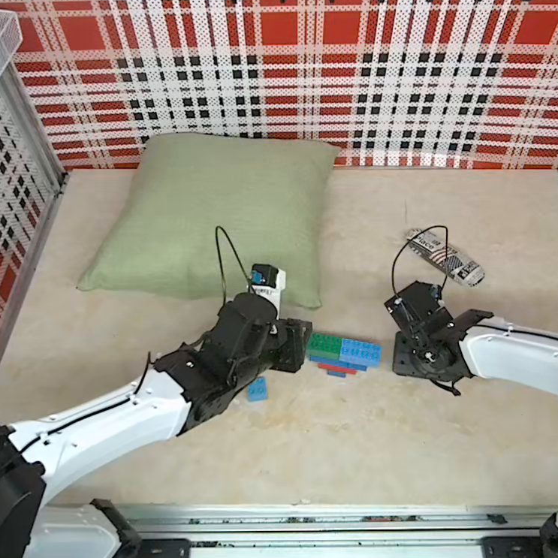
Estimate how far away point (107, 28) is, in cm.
100.5
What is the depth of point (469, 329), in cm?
66.7
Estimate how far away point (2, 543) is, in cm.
41.5
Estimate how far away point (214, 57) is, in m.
1.065
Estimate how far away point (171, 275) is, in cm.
95.2
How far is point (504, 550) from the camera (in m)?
0.757
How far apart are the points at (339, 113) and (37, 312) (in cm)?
71.9
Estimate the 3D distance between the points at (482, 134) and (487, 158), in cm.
6.8
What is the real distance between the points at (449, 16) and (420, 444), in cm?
74.1
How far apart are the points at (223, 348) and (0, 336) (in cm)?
61.9
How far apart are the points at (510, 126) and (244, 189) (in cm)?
61.5
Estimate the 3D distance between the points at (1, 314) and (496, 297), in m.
0.941
